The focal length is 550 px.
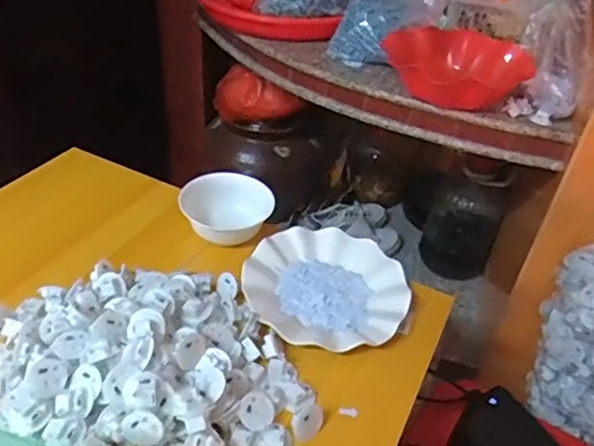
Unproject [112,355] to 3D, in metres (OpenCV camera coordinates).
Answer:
(-0.160, 0.115, 0.476)

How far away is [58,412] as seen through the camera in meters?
0.449

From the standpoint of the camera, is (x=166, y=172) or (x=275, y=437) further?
(x=166, y=172)

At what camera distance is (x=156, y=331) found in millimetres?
496

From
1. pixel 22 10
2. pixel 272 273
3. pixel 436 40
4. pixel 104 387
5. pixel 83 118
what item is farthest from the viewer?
pixel 83 118

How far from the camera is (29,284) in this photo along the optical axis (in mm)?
708

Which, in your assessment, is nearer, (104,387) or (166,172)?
(104,387)

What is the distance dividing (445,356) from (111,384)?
857 millimetres

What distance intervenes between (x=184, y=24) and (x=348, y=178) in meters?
0.575

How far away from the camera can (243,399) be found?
49.0 cm

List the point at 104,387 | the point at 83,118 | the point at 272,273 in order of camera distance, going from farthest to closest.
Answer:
the point at 83,118 → the point at 272,273 → the point at 104,387

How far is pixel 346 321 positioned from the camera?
59.7 cm

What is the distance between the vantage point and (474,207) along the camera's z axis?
1.198 m

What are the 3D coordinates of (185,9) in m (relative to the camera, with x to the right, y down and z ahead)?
(-0.269, -0.513, 1.311)

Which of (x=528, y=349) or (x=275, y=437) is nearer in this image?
(x=275, y=437)

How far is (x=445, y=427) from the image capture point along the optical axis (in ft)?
2.501

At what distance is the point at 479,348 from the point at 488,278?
20.7cm

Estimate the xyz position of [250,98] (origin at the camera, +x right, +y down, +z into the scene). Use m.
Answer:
(-0.103, -0.275, 1.206)

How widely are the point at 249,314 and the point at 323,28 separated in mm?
622

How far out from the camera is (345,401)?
1.731 feet

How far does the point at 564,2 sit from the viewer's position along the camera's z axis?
0.819 metres

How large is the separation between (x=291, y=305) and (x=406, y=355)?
0.438ft

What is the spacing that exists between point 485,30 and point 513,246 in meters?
0.525
